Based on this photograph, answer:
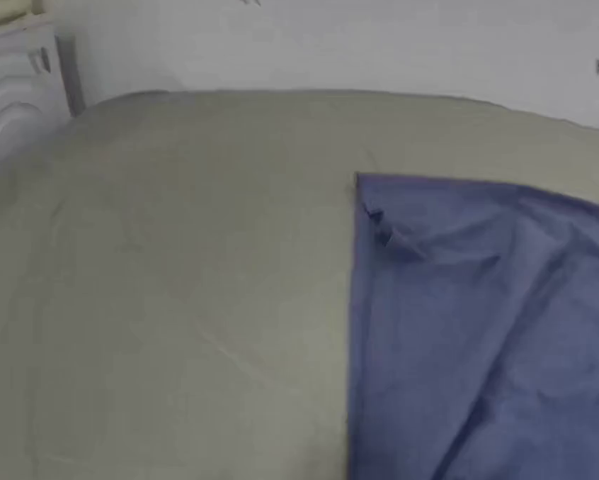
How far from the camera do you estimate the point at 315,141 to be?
630mm

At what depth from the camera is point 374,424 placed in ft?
0.70

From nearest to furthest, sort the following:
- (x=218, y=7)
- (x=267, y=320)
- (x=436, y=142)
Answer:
(x=267, y=320) → (x=436, y=142) → (x=218, y=7)

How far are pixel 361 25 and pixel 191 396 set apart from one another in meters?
1.05

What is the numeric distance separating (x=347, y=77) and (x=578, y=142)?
61.9 centimetres

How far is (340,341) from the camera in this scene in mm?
269

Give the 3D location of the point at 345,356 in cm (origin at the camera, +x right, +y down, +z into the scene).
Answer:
(3.0, 7.7, 25.7)

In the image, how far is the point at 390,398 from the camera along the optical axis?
22.6 cm

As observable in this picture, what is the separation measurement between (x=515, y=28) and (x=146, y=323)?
3.673 ft

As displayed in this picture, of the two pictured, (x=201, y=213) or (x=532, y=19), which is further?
(x=532, y=19)

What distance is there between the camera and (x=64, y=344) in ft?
0.94

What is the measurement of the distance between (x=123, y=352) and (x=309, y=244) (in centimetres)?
18.6

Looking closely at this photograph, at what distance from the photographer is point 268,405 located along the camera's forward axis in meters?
0.23

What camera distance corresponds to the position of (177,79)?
1182 mm

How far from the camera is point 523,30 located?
906mm

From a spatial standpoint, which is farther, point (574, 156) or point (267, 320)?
point (574, 156)

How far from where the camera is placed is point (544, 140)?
2.363ft

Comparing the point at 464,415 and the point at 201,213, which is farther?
the point at 201,213

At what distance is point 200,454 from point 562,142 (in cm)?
87.3

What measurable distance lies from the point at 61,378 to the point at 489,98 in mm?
1145

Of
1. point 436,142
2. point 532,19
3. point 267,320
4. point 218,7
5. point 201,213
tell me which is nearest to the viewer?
point 267,320

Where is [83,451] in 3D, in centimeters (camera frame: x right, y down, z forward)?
(-14.2, 12.2, 20.8)

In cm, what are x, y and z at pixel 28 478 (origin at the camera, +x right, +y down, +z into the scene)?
(-18.2, 13.7, 19.1)
